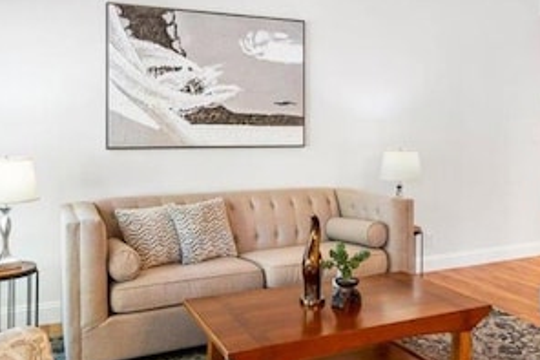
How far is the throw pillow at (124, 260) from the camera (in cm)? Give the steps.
Edge pixels: (119, 238), (119, 282)
True size ≈ 24.0 cm
Apparent size = 282 - 238 = 44 px
Focal length ≈ 540 px
Distance = focal length · true size / apparent size = 540 · 24.0 / 44 = 294.5 cm
